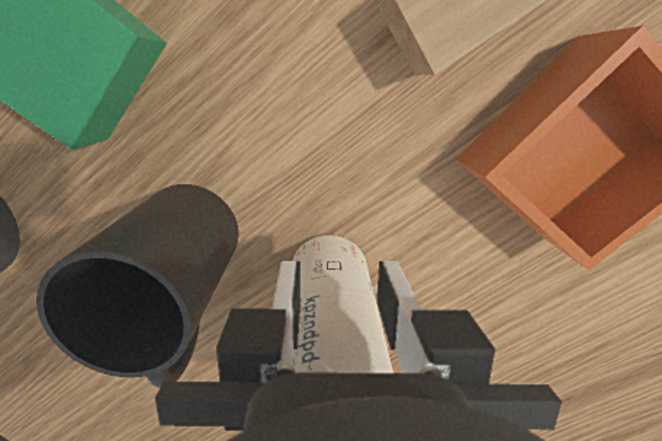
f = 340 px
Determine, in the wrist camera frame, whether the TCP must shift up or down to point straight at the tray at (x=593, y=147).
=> Up.
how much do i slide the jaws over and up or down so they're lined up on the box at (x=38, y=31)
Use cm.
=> Left 14.4 cm / up 10.5 cm.
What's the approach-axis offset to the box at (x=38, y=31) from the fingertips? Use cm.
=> Roughly 5.3 cm.
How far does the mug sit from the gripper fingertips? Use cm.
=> Roughly 13.4 cm.
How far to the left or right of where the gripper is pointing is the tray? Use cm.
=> Right 16.0 cm.
